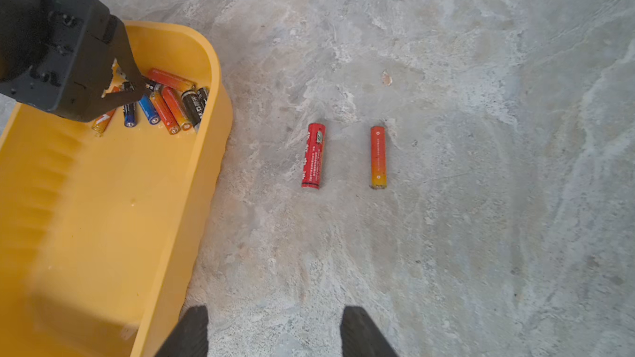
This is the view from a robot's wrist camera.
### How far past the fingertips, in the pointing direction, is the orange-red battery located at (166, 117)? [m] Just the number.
0.198

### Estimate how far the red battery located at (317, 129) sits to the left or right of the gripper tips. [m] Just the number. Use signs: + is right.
0.032

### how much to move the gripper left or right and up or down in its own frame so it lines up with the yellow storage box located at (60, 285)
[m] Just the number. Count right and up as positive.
-0.181, -0.134

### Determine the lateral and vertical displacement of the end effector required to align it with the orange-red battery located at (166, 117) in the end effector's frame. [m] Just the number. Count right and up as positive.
-0.097, -0.022

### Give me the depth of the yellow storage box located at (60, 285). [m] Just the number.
0.266

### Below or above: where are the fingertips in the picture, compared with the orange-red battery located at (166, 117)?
below

